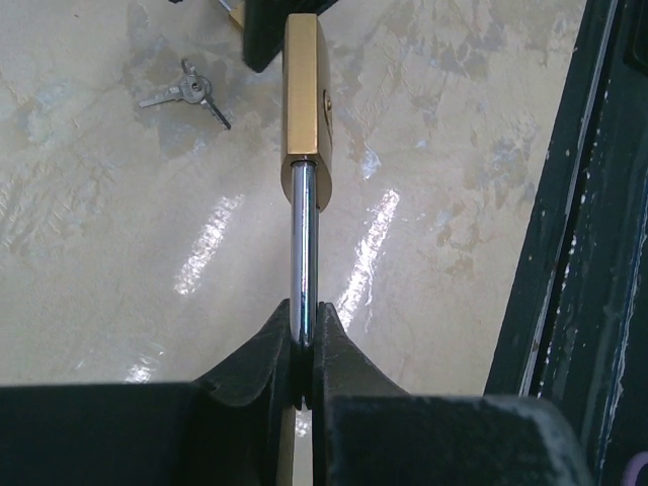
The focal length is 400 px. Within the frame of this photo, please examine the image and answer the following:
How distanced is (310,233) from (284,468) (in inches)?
2.36

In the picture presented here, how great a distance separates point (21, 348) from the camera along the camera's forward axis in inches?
8.48

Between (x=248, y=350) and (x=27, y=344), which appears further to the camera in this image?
(x=27, y=344)

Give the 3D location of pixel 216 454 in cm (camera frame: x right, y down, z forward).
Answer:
(-1.4, 2.5, 4.8)

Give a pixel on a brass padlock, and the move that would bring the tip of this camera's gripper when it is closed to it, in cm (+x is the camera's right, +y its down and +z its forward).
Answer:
[304, 97], offset (0.1, -6.6, -3.7)

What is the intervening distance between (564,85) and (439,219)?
0.636ft

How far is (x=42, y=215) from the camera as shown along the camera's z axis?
0.230 metres

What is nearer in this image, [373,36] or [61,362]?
[61,362]

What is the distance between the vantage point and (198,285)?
0.804ft

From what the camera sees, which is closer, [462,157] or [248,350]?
[248,350]

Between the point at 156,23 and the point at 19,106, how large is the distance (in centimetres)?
10.3

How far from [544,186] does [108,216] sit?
1.083ft

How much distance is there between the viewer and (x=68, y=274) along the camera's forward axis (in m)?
0.228

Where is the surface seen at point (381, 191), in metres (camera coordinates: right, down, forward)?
(0.037, -0.040, 0.289)

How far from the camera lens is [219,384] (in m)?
0.075

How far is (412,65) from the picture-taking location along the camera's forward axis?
31.8 cm

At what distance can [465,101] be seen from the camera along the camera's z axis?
325mm

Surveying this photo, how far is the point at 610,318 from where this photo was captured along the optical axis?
31.3 centimetres
